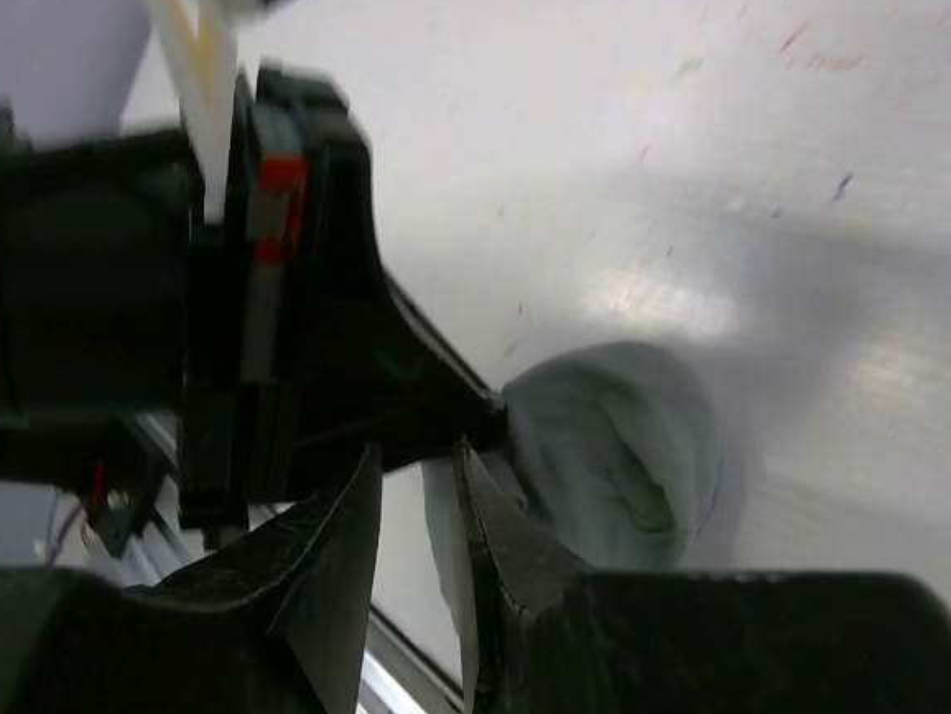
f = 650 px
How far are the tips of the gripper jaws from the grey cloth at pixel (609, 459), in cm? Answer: 6.7 cm
